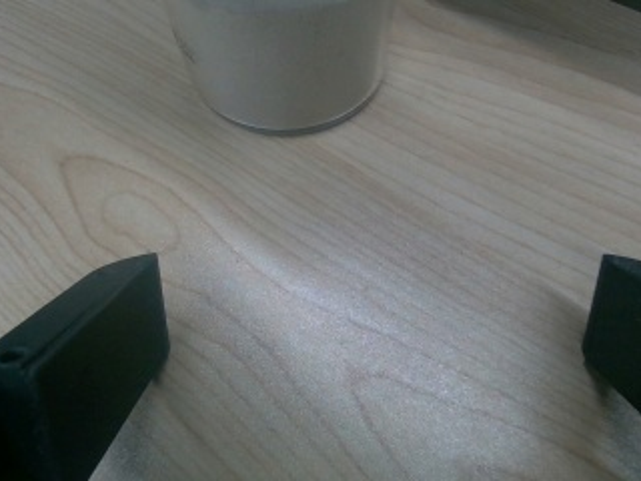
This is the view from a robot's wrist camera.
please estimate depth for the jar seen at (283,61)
8.8 cm
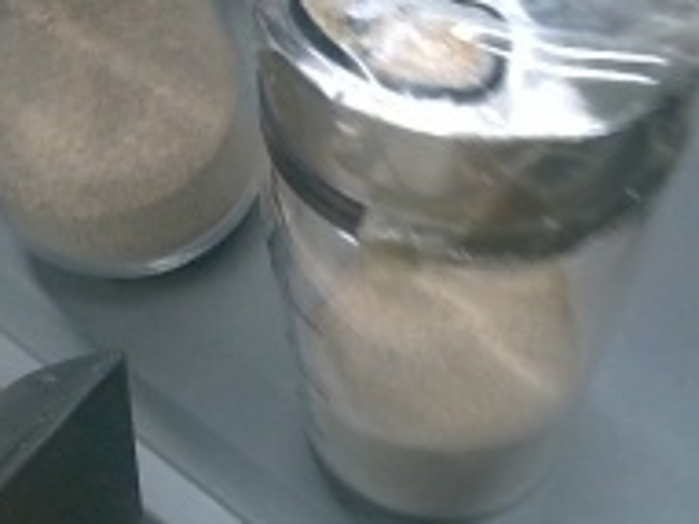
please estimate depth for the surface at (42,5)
14.9 cm
